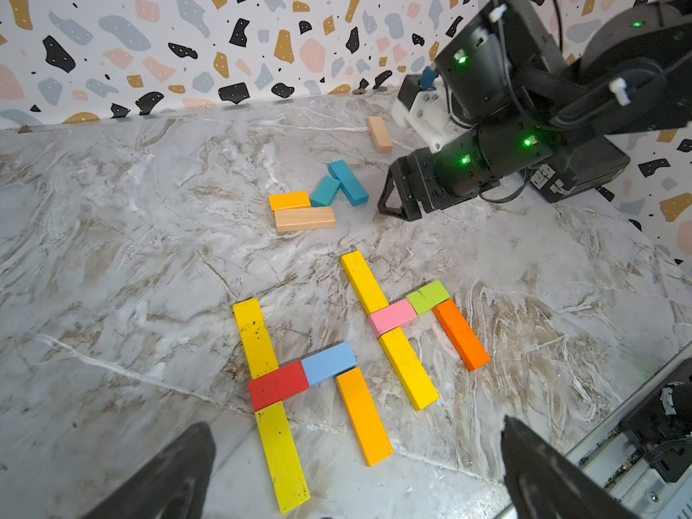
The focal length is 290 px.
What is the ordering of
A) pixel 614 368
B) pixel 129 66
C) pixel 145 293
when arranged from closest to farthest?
pixel 145 293
pixel 614 368
pixel 129 66

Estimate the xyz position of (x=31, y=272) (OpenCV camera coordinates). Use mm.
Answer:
(-372, 14, 358)

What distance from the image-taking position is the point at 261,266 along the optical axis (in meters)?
0.403

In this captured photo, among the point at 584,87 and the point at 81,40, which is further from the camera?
the point at 81,40

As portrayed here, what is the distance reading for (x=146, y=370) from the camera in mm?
318

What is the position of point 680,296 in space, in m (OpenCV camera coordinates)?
(0.586, 0.061, 0.485)

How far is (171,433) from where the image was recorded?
0.291 meters

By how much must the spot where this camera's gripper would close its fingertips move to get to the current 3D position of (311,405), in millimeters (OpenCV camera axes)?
(-41, 98, 227)

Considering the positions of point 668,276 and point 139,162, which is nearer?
point 139,162

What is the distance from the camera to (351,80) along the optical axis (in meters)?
0.688

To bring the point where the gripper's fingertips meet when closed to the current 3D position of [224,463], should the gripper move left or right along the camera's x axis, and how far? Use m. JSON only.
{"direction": "left", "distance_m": 0.123}

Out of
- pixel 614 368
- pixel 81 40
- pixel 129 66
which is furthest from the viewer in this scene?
pixel 129 66

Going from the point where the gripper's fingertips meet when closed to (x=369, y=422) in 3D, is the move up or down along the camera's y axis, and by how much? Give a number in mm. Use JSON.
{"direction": "down", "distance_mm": 110}

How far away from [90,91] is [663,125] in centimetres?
71.9

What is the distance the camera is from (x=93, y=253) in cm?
38.1

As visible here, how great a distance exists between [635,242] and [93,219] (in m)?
0.908

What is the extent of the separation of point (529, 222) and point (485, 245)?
0.388 ft

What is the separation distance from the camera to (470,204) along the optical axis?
52.9 cm

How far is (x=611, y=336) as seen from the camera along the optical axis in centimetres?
42.3

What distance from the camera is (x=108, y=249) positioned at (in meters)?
0.386

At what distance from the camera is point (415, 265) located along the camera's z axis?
440 millimetres

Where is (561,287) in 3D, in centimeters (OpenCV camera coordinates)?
(34.9, 4.3, 45.6)

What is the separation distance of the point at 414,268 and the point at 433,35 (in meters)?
0.577

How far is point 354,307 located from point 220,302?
170 mm

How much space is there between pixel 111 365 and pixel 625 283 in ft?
2.474

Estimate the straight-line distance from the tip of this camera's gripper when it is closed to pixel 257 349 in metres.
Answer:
0.262

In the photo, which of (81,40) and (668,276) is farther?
(668,276)
